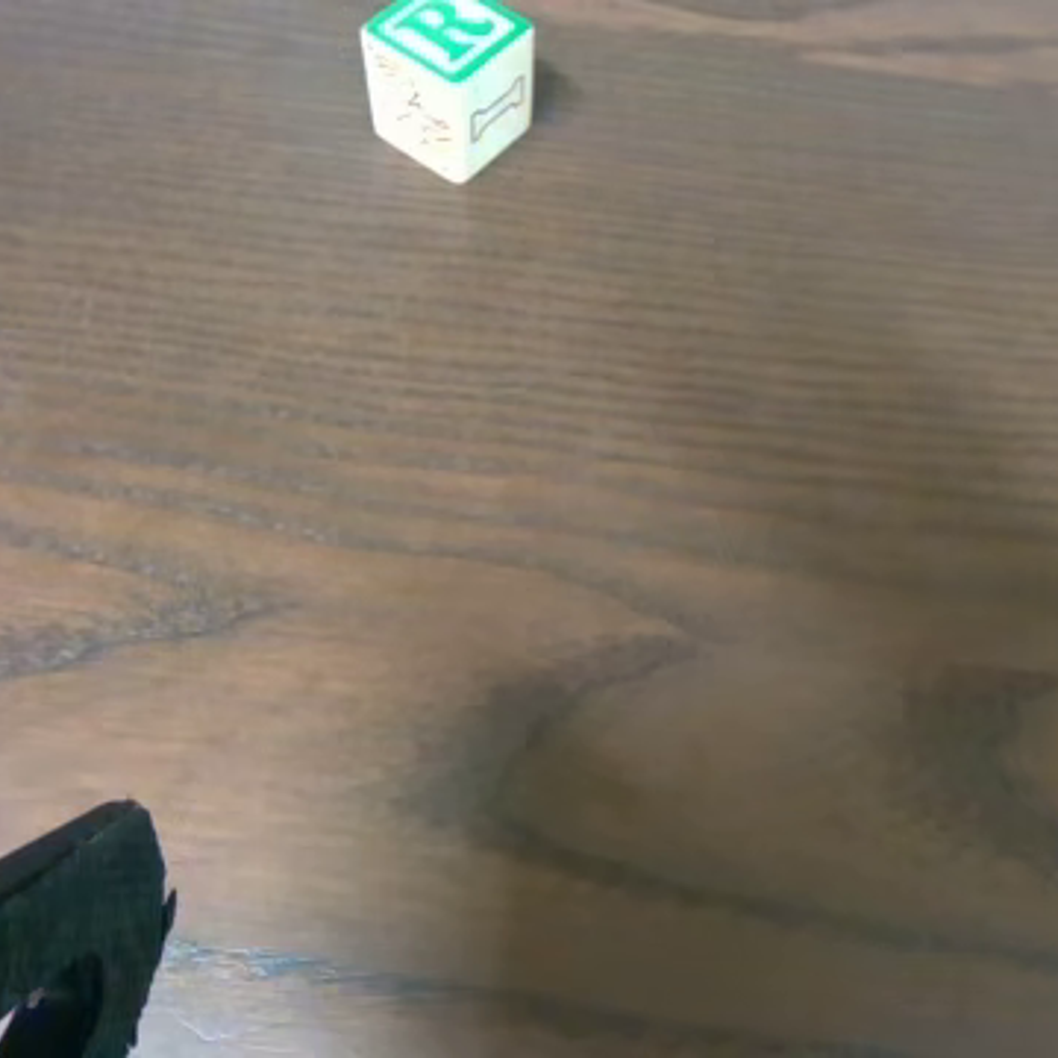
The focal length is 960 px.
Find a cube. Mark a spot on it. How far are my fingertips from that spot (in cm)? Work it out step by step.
Where the fingertips would meet: pixel (609, 874), depth ≈ 9.5 cm
Cube: pixel (448, 48), depth ≈ 21.8 cm
Ahead = object depth - fingertip depth = 21.8 - 9.5 = 12.3 cm
Right of the fingertips ≈ -3.7 cm
Down from the fingertips ≈ -14.4 cm
Total distance = √(ahead² + right² + down²) = √(12.3² + (-3.7)² + (-14.4)²) = 19.3 cm
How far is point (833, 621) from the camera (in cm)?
19.9
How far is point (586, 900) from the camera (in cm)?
17.0
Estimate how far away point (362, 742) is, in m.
0.18
